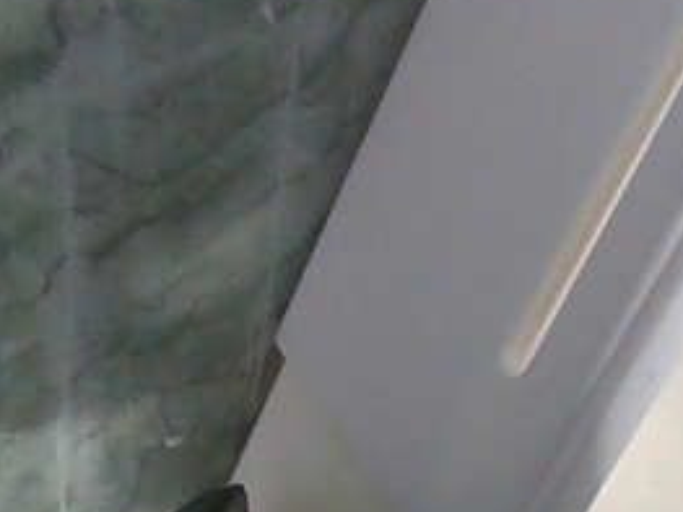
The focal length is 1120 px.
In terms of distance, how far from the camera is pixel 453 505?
0.123m

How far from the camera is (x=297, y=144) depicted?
0.495 ft

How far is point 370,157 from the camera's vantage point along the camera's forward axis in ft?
0.492

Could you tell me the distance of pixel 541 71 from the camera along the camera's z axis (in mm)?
124

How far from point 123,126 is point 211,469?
0.059 metres

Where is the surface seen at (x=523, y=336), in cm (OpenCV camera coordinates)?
(2.0, 0.9, 11.9)

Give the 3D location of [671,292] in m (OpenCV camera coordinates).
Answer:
(0.031, 0.003, 0.103)

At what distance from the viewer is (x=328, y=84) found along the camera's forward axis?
0.148 m

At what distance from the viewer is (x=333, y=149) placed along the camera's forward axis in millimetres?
154

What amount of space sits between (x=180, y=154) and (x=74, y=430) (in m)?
0.042

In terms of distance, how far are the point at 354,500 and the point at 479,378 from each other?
0.028 metres

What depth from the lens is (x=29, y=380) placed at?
0.490 ft

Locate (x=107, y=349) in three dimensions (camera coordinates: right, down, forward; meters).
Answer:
(-0.031, 0.013, 0.153)

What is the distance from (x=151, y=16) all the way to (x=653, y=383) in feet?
0.230

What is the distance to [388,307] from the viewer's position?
140mm

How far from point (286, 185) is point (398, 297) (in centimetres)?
2.5

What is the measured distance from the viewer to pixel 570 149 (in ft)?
0.386
